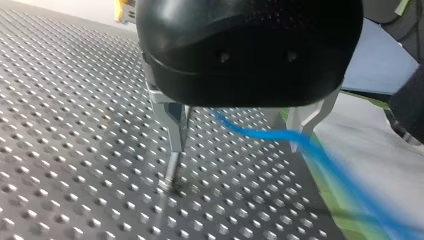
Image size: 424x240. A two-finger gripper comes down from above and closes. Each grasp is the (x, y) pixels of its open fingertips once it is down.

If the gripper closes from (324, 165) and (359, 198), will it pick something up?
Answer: No

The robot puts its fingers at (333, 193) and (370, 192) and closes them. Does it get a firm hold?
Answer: No

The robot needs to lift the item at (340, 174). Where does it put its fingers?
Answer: [[330, 186], [354, 180]]

